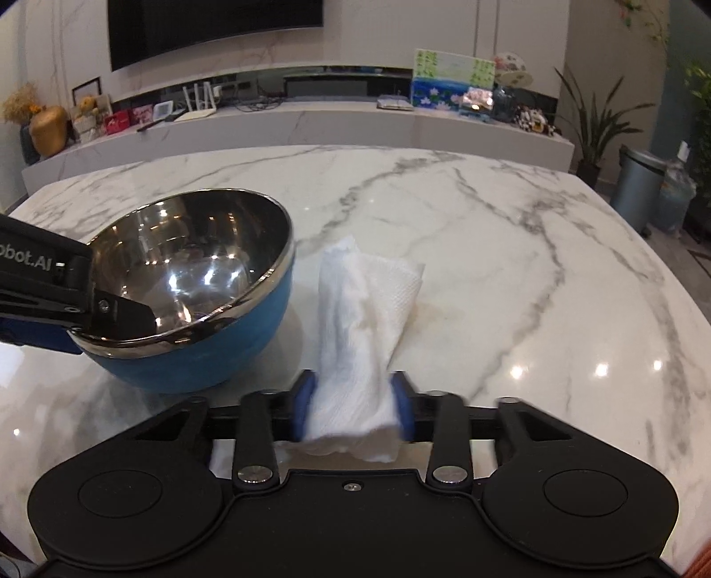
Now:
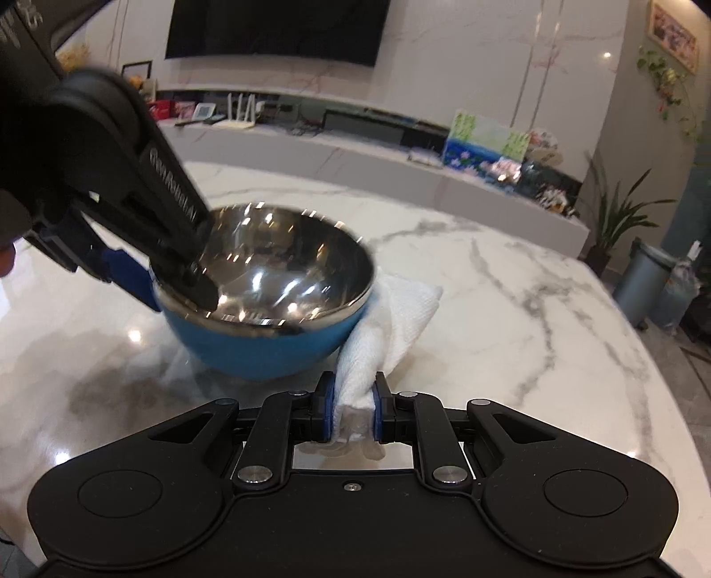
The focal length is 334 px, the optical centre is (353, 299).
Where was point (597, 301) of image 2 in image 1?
[596, 209]
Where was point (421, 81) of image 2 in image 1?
[373, 28]
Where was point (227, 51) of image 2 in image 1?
[172, 47]
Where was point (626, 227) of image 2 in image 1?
[611, 136]
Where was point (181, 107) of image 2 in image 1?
[140, 112]
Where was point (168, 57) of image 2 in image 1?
[114, 69]
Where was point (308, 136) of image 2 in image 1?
[271, 107]
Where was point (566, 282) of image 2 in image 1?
[560, 195]
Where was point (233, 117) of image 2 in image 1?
[194, 107]
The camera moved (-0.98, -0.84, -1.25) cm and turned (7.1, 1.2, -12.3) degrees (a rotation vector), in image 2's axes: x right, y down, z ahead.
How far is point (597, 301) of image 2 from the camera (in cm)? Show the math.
Match in image 1: (596, 209)
Lens distortion: too large to triangulate
Depth by eye ~ 40.2 cm
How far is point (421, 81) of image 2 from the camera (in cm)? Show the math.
Match in image 1: (373, 28)
Lens distortion: too large to triangulate
Depth by eye ~ 129.3 cm
